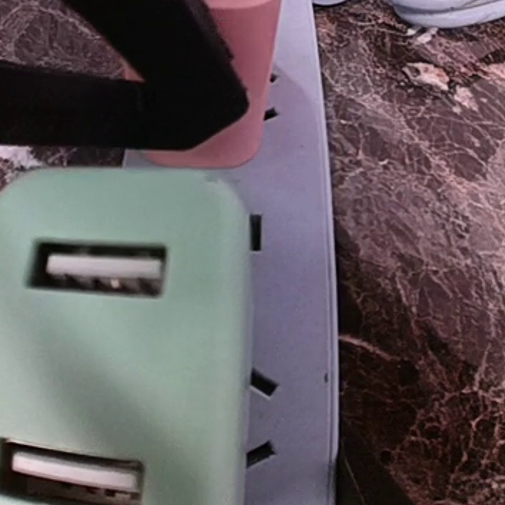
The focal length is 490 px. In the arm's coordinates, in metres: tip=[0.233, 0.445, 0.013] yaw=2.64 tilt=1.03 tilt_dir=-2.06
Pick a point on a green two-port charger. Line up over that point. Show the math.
Green two-port charger: pixel (97, 385)
Where the gripper would land: (206, 432)
Error right in the image ≈ -0.006 m
Error up in the image ≈ -0.001 m
Image right, in the arm's axes = (cos(yaw), sin(yaw)) = (cos(2.64), sin(2.64)) = (-0.877, 0.481)
Image up, in the arm's axes = (-sin(yaw), cos(yaw)) = (-0.481, -0.877)
Move = error right × image right + error up × image up = -0.006 × (-0.877, 0.481) + (-0.001) × (-0.481, -0.877) = (0.006, -0.002) m
New position = tip + move = (0.233, 0.445) + (0.006, -0.002) = (0.239, 0.443) m
Distance to move = √(0.006² + (-0.002)²) = 0.006 m
Lined up to begin with (within 0.02 m)? 0.006 < 0.02, so yes
